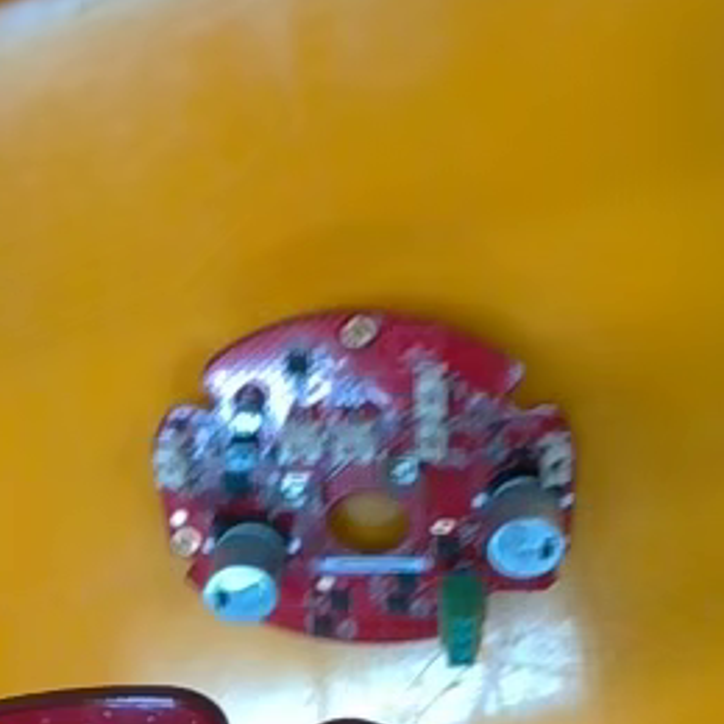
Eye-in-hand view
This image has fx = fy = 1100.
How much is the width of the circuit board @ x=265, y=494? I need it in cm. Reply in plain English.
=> Measured across, the circuit board @ x=265, y=494 comes to 9.0cm.
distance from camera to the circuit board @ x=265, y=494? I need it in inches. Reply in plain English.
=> The depth of the circuit board @ x=265, y=494 is 9.4in.
